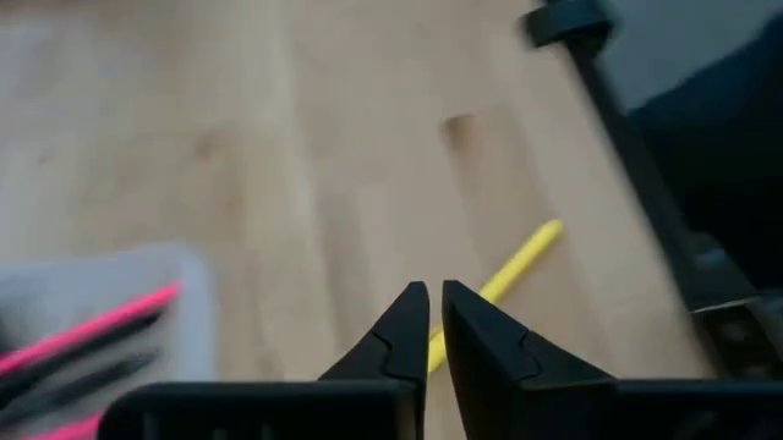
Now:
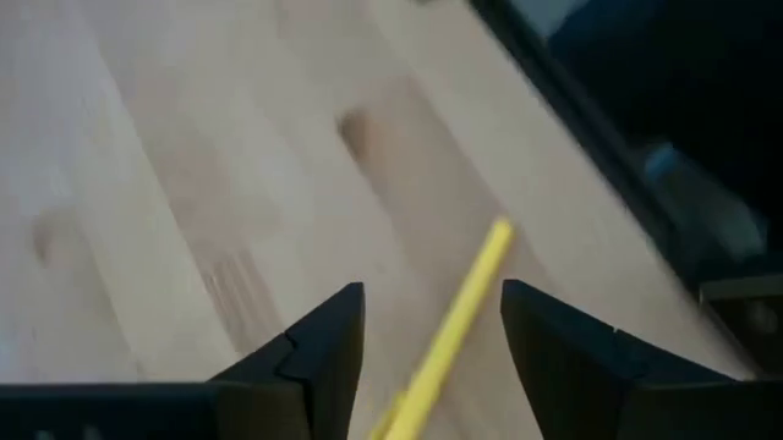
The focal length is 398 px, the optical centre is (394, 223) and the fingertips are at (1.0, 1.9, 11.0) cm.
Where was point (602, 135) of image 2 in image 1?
[652, 190]
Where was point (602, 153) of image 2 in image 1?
[647, 202]
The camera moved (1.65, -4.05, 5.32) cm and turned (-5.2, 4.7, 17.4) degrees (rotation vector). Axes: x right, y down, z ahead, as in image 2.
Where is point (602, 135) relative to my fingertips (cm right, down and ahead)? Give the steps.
In image 1: (652, 190)
Lens distortion: small
Without the rotation = (652, 190) rotated by (5.2, -4.7, -17.4) degrees = (587, 87)
Shift in y = 87 - 135 = -48 px
Pixels from centre = 87 - 223 = -136 px
Depth = (focal length × move down - pixels from centre × move ahead) / shift = (398 × (-4.05) - (-136) × 5.32) / (-48) = (-1611.9 - (-723.52)) / (-48) = -888.38 / (-48) = 18.5 cm
Right of the camera ≈ 9.8 cm
Down from the camera ≈ -4.2 cm
From the fingertips = (right, down, depth) - fingertips = (9.8, -4.2, 18.5) - (1.0, 1.9, 11.0) = (8.8, -6.1, 7.5) cm
If I closed now, would that point be between the fingertips? no
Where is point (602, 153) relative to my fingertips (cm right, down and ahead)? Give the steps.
In image 1: (647, 202)
Lens distortion: small
Without the rotation = (647, 202) rotated by (5.2, -4.7, -17.4) degrees = (585, 100)
Shift in y = 100 - 153 = -53 px
Pixels from centre = 100 - 223 = -123 px
Depth = (focal length × move down - pixels from centre × move ahead) / shift = (398 × (-4.05) - (-123) × 5.32) / (-53) = (-1611.9 - (-654.36)) / (-53) = -957.54 / (-53) = 18.1 cm
Right of the camera = (x - centre x) × depth / focal length = (602 - 394) × 18.1 / 398 = 9.5 cm
Down from the camera = (y - centre y) × depth / focal length = (153 - 223) × 18.1 / 398 = -3.2 cm
From the fingertips = (right, down, depth) - fingertips = (9.5, -3.2, 18.1) - (1.0, 1.9, 11.0) = (8.5, -5.1, 7.1) cm
If I closed now, would that point be between the fingertips? no
